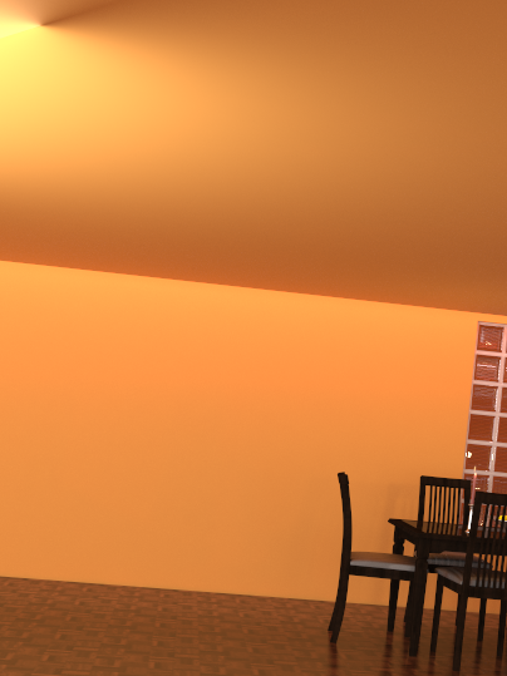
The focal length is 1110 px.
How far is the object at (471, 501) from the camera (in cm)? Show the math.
Edges: (474, 469), (470, 527)
Actual size ≈ 27.9 cm
Size in pixels = √((474 − 470)² + (527 − 469)²) = 58 px
Depth = focal length × actual size ÷ size in pixels = 1110 × 27.9 ÷ 58 = 533.9 cm
